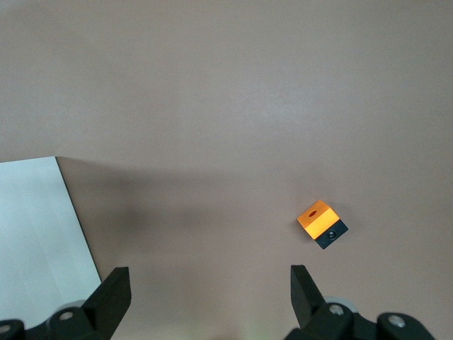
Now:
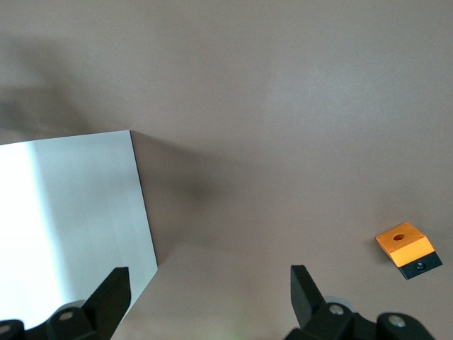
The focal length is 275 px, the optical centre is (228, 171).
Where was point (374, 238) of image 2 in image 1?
[296, 219]
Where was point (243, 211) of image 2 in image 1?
[175, 215]
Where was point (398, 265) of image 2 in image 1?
[313, 238]
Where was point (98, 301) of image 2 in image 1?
on the gripper
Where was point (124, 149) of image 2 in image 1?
[50, 174]
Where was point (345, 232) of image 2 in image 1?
[270, 218]
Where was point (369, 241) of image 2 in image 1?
[292, 223]
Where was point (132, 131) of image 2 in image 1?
[57, 157]
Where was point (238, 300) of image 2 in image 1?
[187, 303]
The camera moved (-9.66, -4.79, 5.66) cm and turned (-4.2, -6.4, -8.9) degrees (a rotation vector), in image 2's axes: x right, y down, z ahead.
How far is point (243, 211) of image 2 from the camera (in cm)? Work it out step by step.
In image 1: (175, 215)
Lens distortion: small
Without the rotation = (175, 215) rotated by (4.2, 6.4, 8.9) degrees = (202, 188)
Disparity in x = 202 - 243 = -41 px
Pixels from centre = 202 - 228 = -26 px
Depth = (focal length · move right - pixels from centre · move ahead) / disparity = (275 · (-9.66) - (-26) · 5.66) / (-41) = (-2656.5 - (-147.16)) / (-41) = -2509.34 / (-41) = 61.2 cm
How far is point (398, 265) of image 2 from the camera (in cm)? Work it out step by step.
In image 1: (313, 238)
Lens distortion: small
Without the rotation = (313, 238) rotated by (4.2, 6.4, 8.9) degrees = (336, 234)
Disparity in x = 336 - 398 = -62 px
Pixels from centre = 336 - 228 = 108 px
Depth = (focal length · move right - pixels from centre · move ahead) / disparity = (275 · (-9.66) - 108 · 5.66) / (-62) = (-2656.5 - 611.28) / (-62) = -3267.78 / (-62) = 52.7 cm
